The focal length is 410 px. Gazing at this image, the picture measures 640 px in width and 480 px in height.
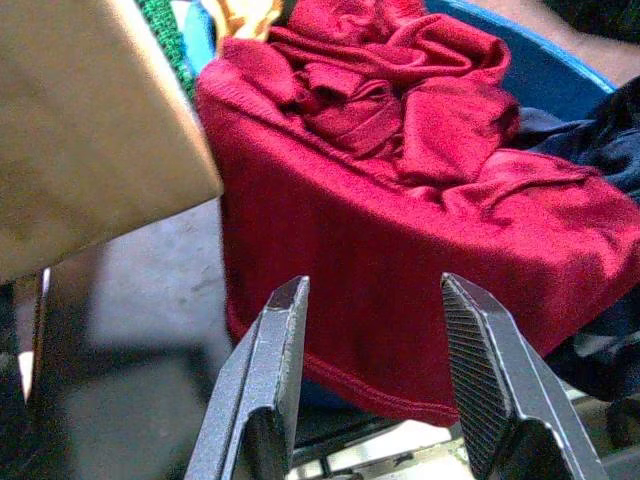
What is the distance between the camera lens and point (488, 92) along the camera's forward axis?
11.13 inches

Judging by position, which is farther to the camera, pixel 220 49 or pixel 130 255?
pixel 130 255

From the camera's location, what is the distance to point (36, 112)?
13.5 cm

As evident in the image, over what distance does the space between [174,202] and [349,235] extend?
0.084 m

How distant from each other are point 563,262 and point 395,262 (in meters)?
0.065

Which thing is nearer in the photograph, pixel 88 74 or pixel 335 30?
pixel 88 74

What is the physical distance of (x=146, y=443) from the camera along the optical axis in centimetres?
31.0

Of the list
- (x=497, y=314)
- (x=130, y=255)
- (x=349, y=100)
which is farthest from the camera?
(x=130, y=255)

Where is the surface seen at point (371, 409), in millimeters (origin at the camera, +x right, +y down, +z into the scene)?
(27, 102, 243)

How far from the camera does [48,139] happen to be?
144 mm

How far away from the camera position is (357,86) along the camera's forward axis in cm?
25.3

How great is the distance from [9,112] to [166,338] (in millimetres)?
271

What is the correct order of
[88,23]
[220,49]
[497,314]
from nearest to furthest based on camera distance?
[497,314] < [88,23] < [220,49]

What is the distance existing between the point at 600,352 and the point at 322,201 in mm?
178

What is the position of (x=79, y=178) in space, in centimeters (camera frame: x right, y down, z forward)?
(-9.8, -2.4, 16.1)

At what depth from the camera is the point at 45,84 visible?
5.12 inches

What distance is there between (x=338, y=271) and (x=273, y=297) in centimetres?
9.2

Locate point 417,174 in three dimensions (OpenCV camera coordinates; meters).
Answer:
(0.052, -0.037, 0.231)

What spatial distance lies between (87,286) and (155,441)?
0.157 m

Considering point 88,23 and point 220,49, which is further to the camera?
point 220,49

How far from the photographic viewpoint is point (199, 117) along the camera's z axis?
17.9 cm

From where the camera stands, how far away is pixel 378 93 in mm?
260

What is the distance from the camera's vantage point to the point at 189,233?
17.46 inches
